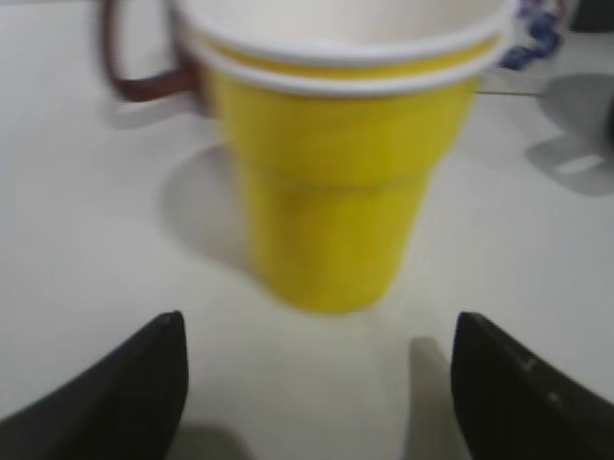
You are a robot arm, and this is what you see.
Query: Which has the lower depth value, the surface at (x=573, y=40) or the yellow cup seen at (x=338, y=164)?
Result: Going with the yellow cup seen at (x=338, y=164).
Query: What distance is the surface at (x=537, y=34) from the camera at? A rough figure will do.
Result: 0.21 meters.
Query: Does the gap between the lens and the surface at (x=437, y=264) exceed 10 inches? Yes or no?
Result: No.
